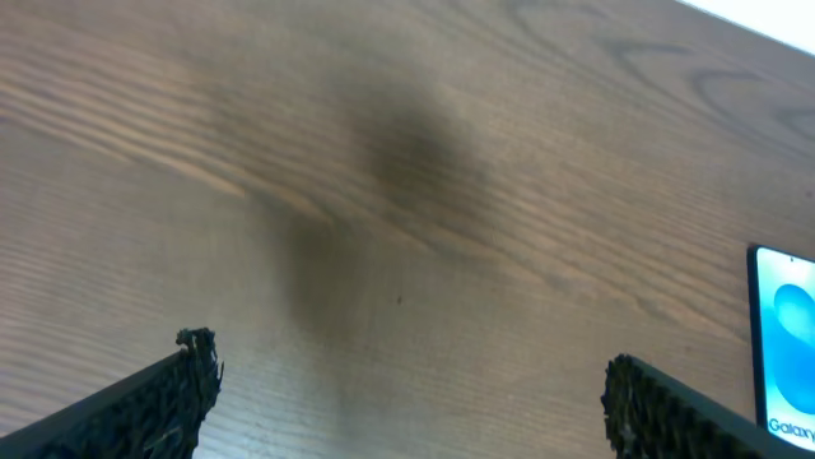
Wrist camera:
Are my fingertips within 6.5 inches of the phone at [782, 273]? Answer yes or no.
Answer:
no
